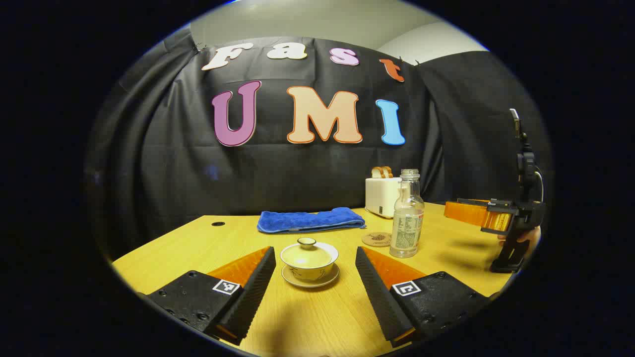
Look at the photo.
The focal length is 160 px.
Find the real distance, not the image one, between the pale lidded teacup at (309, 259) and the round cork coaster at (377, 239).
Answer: roughly 22.5 cm
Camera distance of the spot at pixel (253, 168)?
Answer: roughly 61.4 cm
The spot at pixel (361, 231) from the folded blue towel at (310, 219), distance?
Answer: roughly 15.5 cm
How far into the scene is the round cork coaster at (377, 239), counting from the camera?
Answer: roughly 33.7 cm
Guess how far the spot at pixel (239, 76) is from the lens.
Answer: roughly 54.8 cm
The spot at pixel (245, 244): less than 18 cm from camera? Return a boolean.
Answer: false
